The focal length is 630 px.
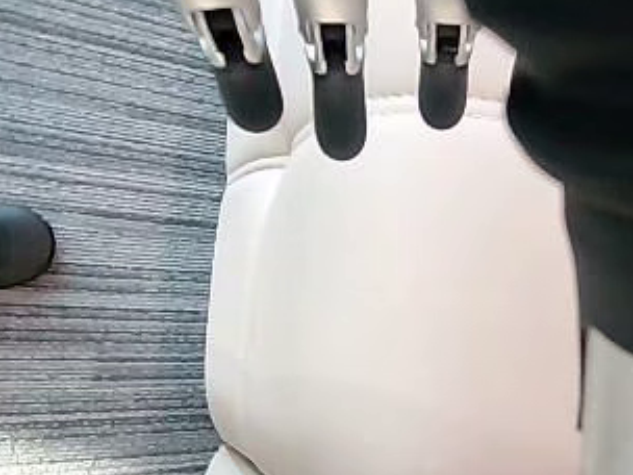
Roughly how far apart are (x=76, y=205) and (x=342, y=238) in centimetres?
35.9

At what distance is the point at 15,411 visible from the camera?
1.894ft

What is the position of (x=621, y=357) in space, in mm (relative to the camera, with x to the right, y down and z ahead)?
(33, 13, 64)

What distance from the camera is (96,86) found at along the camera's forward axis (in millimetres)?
595

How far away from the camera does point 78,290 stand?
23.58 inches

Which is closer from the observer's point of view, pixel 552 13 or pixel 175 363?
pixel 552 13

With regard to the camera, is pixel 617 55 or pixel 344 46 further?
pixel 344 46

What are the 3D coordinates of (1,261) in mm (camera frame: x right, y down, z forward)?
(-241, 20, 564)

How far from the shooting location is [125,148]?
603mm

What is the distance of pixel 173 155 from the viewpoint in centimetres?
61.5

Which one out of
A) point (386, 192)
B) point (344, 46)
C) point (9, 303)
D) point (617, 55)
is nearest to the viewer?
point (617, 55)

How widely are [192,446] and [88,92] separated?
0.325 m

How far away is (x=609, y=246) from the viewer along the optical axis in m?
0.061

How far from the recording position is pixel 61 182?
58.9cm

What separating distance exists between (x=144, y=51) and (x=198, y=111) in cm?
6.5

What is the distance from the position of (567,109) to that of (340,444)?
0.251 m

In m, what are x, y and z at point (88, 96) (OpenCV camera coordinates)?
(-0.186, -0.118, 0.593)

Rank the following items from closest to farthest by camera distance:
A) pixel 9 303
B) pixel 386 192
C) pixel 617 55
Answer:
pixel 617 55
pixel 386 192
pixel 9 303

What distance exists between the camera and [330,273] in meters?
0.307

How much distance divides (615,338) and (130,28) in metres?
0.604

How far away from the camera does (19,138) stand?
22.76 inches

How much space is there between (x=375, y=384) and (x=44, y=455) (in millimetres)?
410

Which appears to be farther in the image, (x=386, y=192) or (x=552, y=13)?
(x=386, y=192)
